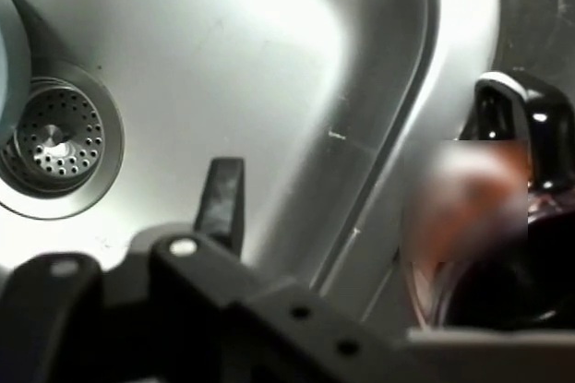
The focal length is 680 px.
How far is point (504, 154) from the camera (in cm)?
23.4
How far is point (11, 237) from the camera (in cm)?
50.0
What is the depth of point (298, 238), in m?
0.450
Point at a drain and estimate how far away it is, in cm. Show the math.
Position in the image: (47, 175)
Endpoints: (22, 214), (97, 81)
Apparent size = sqrt((97 - 22)^2 + (214 - 81)^2) = 153 px
True size: about 11.4 cm
Depth = focal length * true size / apparent size = 680 * 11.4 / 153 = 50.7 cm
